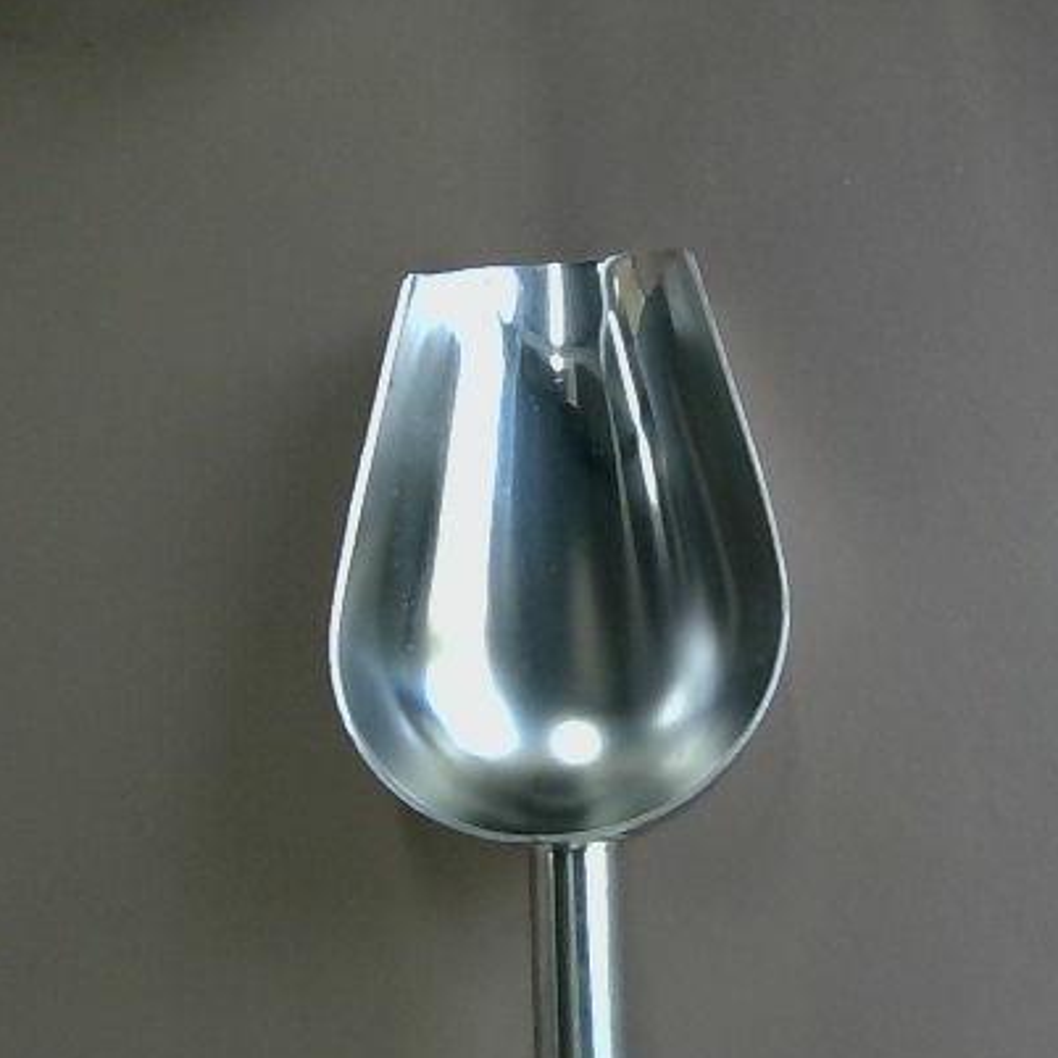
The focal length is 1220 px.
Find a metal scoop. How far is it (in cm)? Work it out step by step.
Location: (564, 598)
Opposite edges: (342, 714), (720, 768)
Apparent size = sqrt((720 - 342)^2 + (768 - 714)^2) = 382 px
Physical size ≈ 8.0 cm
Distance from the camera = focal length * physical size / apparent size = 1220 * 8.0 / 382 = 25.5 cm
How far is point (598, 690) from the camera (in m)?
0.274
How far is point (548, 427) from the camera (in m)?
0.288
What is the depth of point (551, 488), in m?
0.285
